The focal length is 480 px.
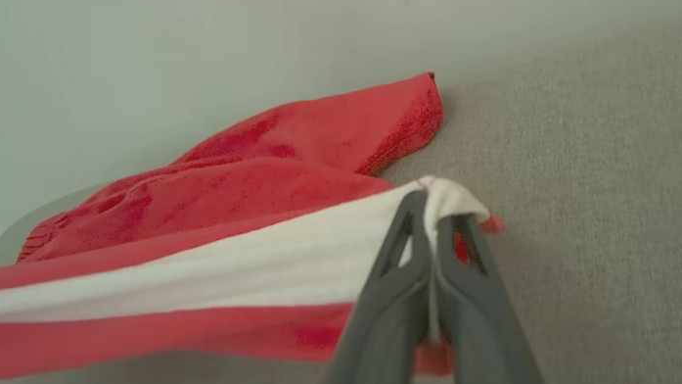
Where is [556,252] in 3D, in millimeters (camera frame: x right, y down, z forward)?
(90, 26, 190)

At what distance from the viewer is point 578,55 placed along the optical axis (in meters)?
0.269

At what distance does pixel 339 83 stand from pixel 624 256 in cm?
40.3

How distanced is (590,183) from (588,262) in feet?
0.134

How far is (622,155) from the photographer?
19.9 centimetres

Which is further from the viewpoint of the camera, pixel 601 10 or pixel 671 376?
pixel 601 10

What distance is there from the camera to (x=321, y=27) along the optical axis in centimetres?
48.2

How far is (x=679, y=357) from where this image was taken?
0.141 metres

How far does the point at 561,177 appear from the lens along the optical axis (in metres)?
0.212

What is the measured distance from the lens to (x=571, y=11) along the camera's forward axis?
384mm

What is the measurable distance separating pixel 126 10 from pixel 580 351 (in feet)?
1.756

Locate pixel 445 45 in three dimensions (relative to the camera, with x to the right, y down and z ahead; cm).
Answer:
(10.0, -14.1, 45.3)

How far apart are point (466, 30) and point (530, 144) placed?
0.232 m

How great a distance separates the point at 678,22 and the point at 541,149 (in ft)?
0.377

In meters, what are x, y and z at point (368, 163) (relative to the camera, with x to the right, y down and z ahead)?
(0.017, -0.018, 0.297)

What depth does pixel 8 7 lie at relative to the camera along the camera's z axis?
583mm

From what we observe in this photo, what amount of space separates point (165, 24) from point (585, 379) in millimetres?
517

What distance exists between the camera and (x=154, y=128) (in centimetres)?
68.6

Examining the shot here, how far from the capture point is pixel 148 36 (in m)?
0.557
